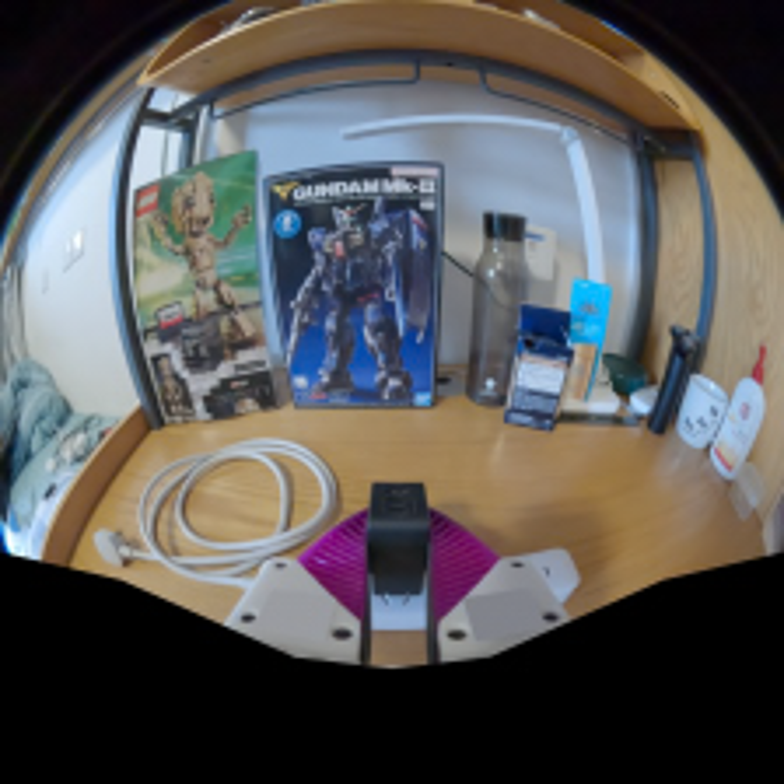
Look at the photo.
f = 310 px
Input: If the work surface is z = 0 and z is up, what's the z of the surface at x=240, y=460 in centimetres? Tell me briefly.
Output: Its height is 0.0 cm.
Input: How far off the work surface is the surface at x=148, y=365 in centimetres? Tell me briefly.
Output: Its height is 9.7 cm.
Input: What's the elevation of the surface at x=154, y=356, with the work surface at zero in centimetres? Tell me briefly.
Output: Its height is 10.9 cm.
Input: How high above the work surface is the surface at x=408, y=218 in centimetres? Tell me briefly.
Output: Its height is 23.8 cm.
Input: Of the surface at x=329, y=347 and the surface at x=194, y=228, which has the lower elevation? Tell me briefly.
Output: It's the surface at x=329, y=347.
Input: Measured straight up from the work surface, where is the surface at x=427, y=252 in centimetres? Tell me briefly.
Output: Its height is 20.2 cm.
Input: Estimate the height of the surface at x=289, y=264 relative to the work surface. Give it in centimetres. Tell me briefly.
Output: It's 19.6 cm up.
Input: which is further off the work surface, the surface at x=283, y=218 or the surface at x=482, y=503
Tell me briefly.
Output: The surface at x=283, y=218 is higher.
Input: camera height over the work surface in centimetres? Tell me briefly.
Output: It's 22.0 cm up.
